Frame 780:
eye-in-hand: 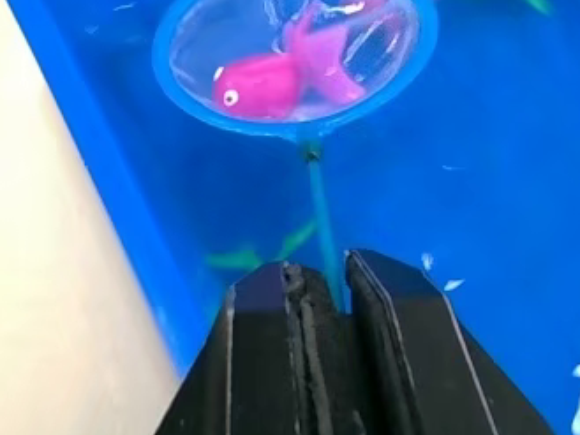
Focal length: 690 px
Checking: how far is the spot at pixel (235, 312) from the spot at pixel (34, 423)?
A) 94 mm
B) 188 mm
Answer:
B
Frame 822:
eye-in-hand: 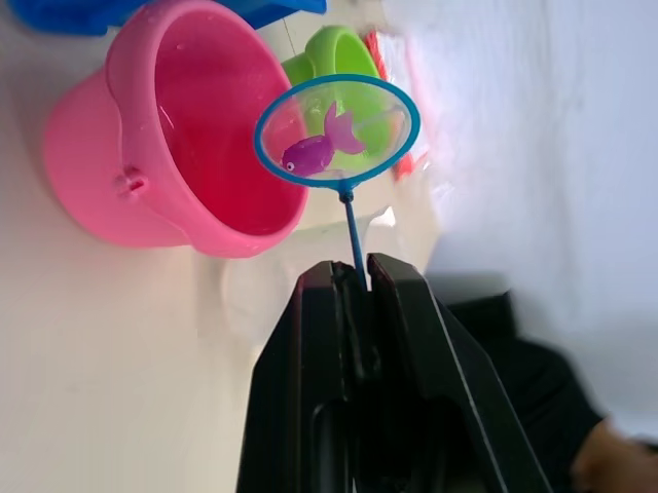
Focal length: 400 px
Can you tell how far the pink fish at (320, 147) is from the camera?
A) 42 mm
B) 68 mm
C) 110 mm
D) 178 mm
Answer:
D
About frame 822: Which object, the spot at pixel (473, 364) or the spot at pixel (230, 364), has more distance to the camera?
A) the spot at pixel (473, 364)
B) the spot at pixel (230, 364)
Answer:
B
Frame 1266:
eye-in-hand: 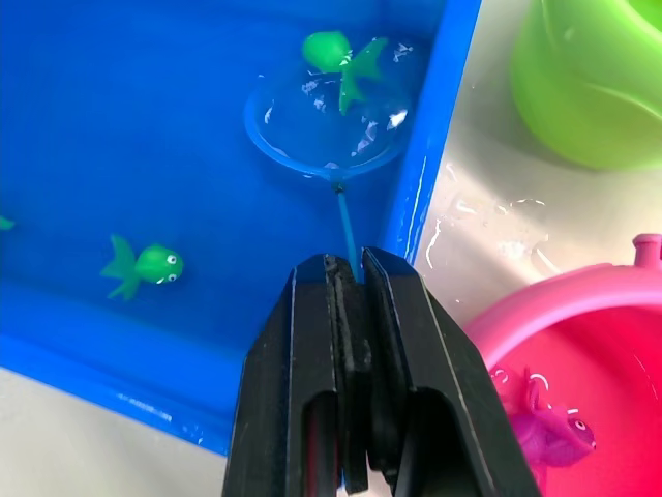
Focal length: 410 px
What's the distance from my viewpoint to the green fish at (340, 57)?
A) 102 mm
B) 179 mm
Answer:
B
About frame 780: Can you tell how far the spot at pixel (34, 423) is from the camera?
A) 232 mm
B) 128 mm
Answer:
A
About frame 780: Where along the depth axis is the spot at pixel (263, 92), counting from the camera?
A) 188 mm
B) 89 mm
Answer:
A
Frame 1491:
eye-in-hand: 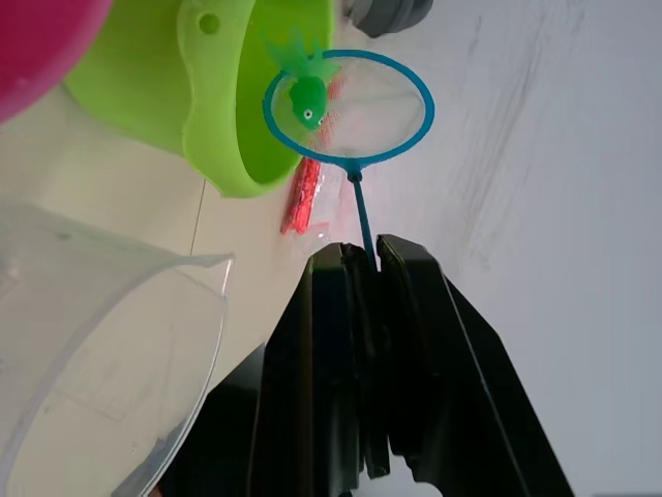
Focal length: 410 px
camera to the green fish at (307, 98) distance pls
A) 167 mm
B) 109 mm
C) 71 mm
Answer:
A
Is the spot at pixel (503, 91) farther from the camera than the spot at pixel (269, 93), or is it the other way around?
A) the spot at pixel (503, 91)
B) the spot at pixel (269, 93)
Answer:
A
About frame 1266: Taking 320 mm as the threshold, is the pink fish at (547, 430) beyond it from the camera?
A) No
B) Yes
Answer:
A
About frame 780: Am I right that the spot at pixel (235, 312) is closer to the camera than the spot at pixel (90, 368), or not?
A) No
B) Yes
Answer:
B
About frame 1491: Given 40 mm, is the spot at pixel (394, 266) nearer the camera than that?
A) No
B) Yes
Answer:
A
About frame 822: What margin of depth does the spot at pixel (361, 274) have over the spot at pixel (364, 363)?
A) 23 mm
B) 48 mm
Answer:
A
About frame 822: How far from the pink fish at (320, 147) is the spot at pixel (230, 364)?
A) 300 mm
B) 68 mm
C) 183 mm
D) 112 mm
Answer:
C
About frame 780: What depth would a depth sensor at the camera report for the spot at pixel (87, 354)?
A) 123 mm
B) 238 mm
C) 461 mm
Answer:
B
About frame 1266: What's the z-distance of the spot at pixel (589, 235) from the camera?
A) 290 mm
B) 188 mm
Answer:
B
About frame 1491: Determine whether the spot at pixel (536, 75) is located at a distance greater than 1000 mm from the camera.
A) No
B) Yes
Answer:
A
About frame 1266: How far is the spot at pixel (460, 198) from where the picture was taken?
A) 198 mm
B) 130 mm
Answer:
A
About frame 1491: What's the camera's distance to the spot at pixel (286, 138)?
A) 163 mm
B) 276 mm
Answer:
A
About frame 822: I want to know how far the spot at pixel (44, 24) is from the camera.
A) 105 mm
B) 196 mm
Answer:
B
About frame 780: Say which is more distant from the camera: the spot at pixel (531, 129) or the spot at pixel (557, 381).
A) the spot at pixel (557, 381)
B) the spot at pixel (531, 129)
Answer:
B
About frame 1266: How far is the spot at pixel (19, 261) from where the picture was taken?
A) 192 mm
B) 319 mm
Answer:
A
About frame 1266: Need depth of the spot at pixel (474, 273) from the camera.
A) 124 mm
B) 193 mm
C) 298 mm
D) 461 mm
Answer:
B
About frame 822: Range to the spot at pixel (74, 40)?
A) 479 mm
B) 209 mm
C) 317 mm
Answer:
B
